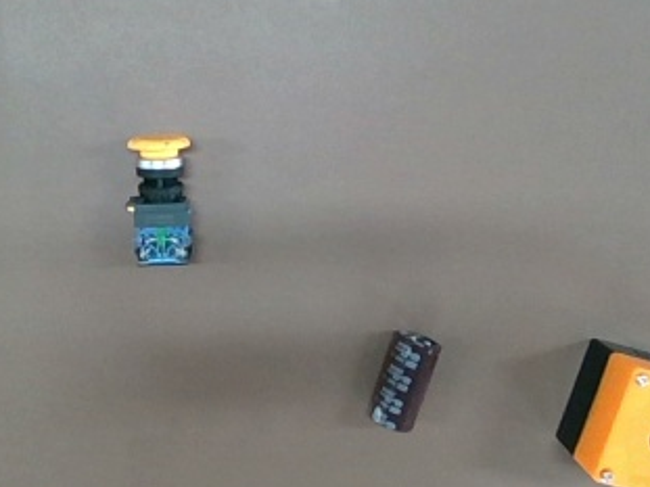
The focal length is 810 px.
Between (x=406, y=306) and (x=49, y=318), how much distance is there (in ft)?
0.785

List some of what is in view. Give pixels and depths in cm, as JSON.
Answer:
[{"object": "orange box", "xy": [648, 421], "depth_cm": 51.4}]

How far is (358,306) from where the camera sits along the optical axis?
1.792 feet

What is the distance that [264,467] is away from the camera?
0.561 metres

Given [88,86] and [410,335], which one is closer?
[88,86]

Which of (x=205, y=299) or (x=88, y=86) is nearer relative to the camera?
(x=88, y=86)

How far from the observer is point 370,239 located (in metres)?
0.538

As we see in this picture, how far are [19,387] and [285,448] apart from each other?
0.187 meters

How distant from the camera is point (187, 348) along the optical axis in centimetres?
53.9

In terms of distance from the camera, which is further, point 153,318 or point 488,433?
point 488,433

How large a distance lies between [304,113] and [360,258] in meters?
0.102

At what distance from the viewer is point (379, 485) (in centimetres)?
57.3

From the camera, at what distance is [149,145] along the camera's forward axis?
48.6cm

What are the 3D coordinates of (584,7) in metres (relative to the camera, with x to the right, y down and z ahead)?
(0.161, -0.148, 0.525)

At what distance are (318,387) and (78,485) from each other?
182 mm

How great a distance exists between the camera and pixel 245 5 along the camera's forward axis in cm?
50.2

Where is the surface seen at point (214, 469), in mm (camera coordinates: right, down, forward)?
(-78, 157, 558)

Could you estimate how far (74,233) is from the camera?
1.693ft
